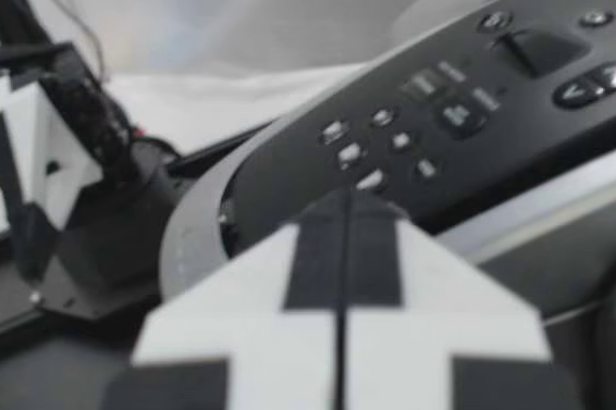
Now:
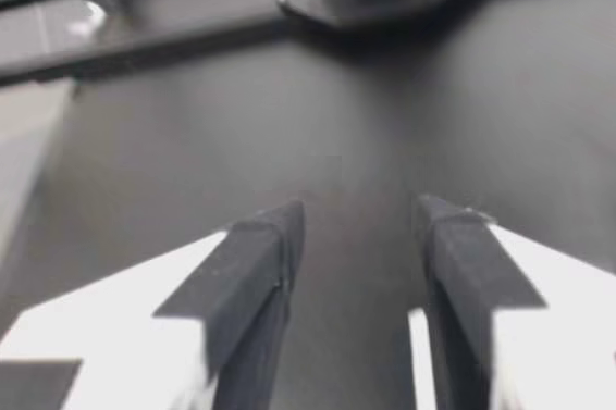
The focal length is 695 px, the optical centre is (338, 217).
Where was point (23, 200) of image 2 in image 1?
out of view
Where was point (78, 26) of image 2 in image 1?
out of view
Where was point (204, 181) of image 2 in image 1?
out of view
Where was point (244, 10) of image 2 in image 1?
[4, 316]
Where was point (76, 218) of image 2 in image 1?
out of view
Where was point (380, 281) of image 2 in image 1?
out of view
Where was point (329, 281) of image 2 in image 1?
out of view
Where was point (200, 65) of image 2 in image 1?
out of view
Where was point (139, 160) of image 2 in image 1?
out of view
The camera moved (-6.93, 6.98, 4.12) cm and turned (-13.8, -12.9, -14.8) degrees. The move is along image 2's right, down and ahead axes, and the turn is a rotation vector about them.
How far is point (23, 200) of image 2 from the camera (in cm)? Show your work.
Same point in image 1: out of view, so can't triangulate
Depth: about 57.7 cm
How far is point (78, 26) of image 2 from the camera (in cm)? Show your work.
Same point in image 1: out of view, so can't triangulate
Depth: about 77.8 cm
